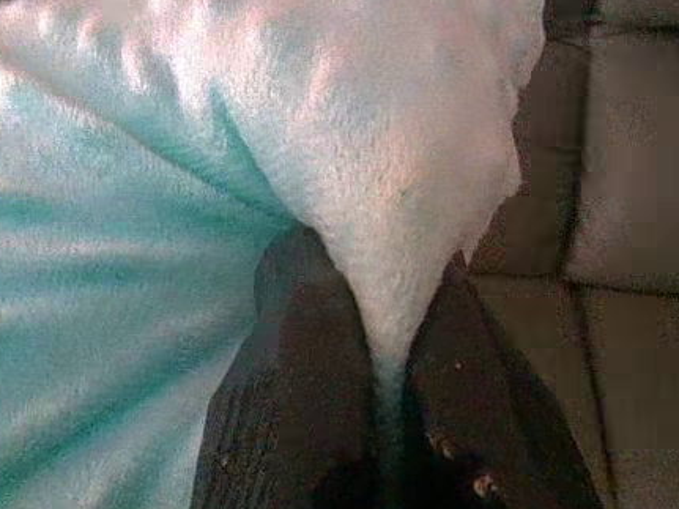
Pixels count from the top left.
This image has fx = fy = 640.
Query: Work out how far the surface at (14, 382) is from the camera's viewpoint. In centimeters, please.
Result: Around 8.6 cm.
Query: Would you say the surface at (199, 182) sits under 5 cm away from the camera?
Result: no
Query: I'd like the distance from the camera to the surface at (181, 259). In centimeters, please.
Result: Around 10.4 cm.
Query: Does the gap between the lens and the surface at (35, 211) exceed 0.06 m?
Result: yes
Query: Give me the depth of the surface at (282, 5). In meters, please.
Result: The surface at (282, 5) sits about 0.105 m away.
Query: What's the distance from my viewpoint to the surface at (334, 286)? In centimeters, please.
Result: 7.4 cm or so.
